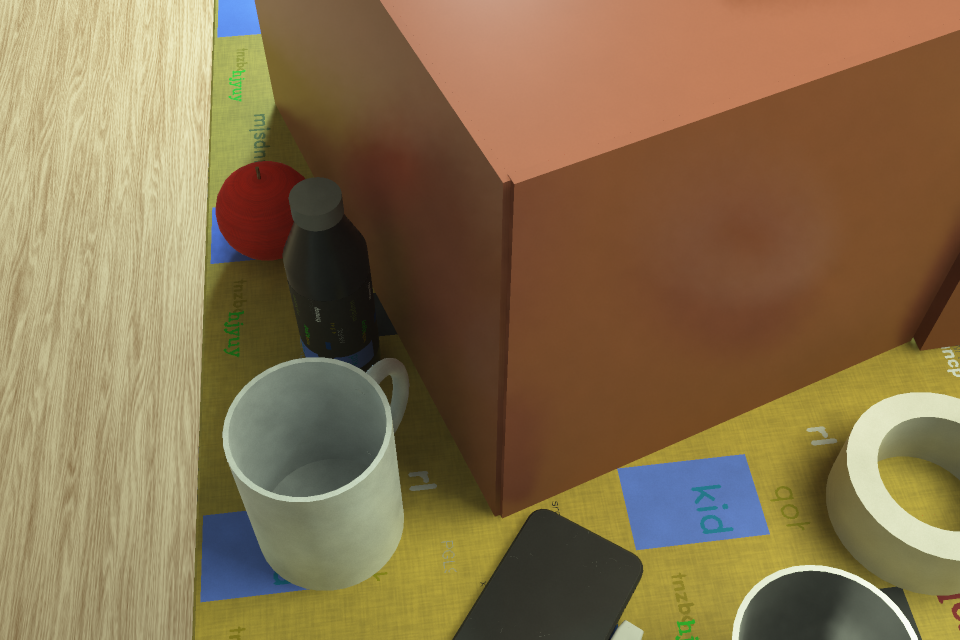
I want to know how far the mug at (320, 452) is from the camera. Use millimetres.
Its depth is about 675 millimetres.
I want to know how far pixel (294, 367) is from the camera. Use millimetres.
Its depth is about 598 millimetres.
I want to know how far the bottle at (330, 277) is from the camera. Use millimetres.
Its depth is about 630 millimetres.
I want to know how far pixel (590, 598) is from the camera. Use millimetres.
Its depth is about 623 millimetres.
